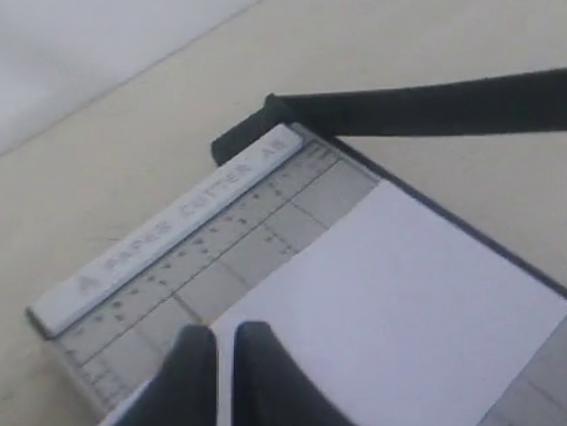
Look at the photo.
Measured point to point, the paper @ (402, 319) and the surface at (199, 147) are 17.1 cm apart.
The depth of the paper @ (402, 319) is 30.1 cm.
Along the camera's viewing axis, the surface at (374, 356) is 28.8 cm out.
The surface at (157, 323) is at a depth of 29.1 cm.
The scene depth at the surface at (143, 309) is 29.4 cm.
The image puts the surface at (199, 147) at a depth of 40.3 cm.
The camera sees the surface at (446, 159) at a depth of 39.3 cm.
